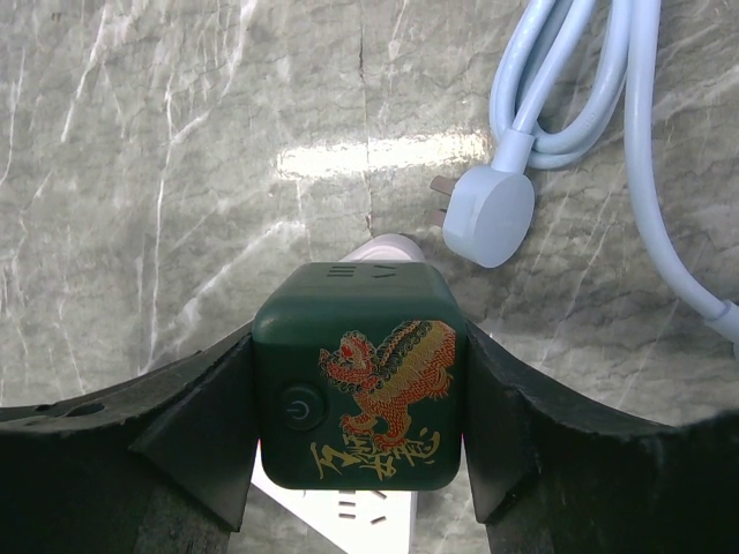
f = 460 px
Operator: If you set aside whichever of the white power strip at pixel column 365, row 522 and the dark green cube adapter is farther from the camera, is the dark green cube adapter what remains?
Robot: Yes.
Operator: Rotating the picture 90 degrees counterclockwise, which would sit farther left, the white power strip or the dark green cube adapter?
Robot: The dark green cube adapter.
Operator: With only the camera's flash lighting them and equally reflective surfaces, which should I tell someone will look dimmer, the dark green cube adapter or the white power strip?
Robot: The white power strip.
